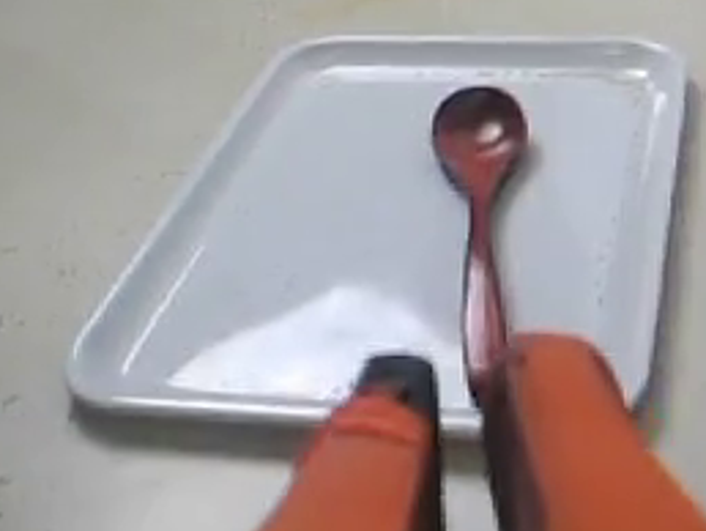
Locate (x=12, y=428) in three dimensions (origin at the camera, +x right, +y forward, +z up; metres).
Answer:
(-0.111, 0.468, -0.052)

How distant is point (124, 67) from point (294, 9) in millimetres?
97

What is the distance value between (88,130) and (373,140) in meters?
0.14

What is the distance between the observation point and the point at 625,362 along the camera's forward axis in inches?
17.00

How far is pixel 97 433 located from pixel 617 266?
7.27 inches

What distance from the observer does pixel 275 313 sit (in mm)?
491

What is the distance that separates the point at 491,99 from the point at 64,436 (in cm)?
21.7

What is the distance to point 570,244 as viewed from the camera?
1.624ft

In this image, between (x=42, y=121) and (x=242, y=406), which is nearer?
(x=242, y=406)

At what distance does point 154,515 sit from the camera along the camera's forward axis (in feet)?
1.39

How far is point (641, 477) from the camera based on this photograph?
0.09 metres

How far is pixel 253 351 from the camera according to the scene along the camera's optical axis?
1.558 feet

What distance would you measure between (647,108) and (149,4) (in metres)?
0.32

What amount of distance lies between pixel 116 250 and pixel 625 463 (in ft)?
1.54

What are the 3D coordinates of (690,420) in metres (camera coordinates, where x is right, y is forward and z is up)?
(0.103, 0.415, -0.047)

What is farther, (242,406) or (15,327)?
(15,327)

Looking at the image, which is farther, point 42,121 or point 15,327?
point 42,121

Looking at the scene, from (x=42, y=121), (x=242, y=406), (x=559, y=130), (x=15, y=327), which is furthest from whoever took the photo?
(x=42, y=121)

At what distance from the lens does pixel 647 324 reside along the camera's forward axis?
0.44m

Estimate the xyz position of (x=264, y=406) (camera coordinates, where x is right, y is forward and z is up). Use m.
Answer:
(-0.028, 0.446, -0.044)

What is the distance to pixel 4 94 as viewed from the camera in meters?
0.69

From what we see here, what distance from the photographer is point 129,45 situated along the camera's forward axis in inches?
28.32

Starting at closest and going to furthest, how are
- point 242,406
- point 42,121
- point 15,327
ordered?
point 242,406
point 15,327
point 42,121
